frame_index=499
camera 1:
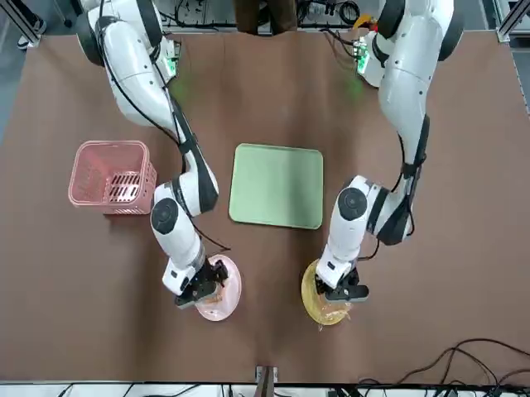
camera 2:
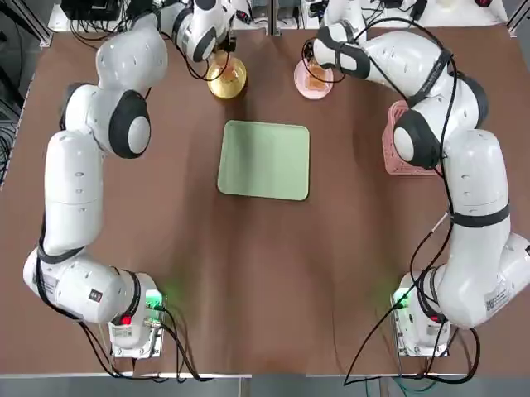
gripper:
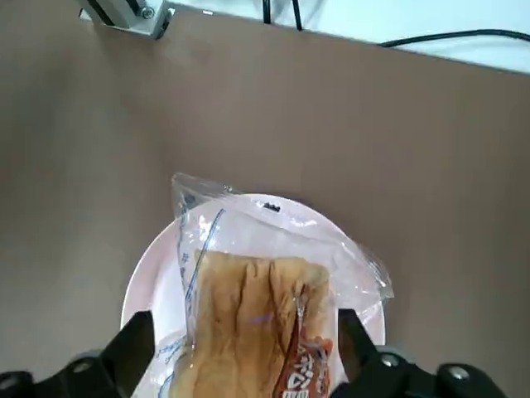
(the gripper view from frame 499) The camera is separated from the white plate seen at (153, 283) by 24.3cm.
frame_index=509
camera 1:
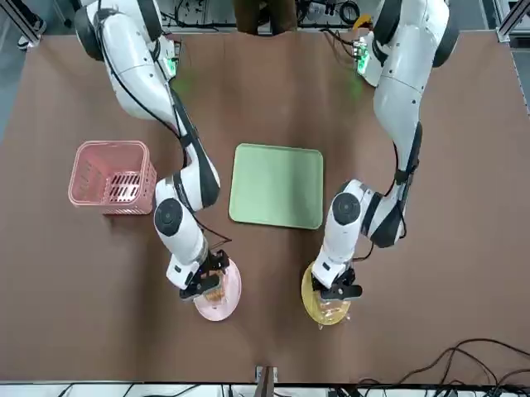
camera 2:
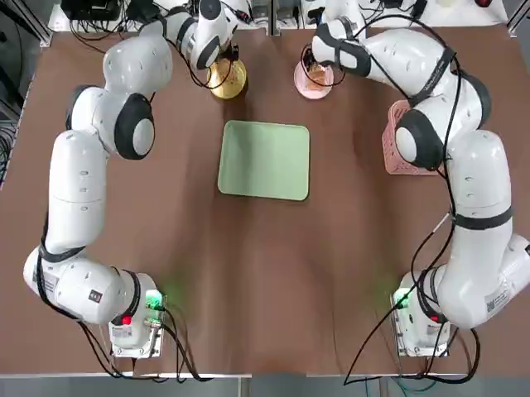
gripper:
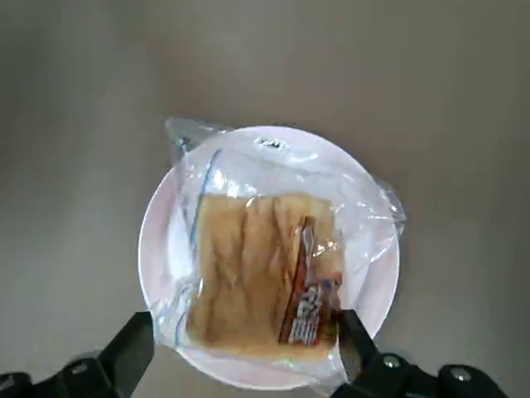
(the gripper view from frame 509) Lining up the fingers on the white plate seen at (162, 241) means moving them 7.1cm left and 1.3cm up.
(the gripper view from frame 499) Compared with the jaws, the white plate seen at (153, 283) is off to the left.
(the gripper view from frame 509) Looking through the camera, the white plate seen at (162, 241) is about 24.3cm away.
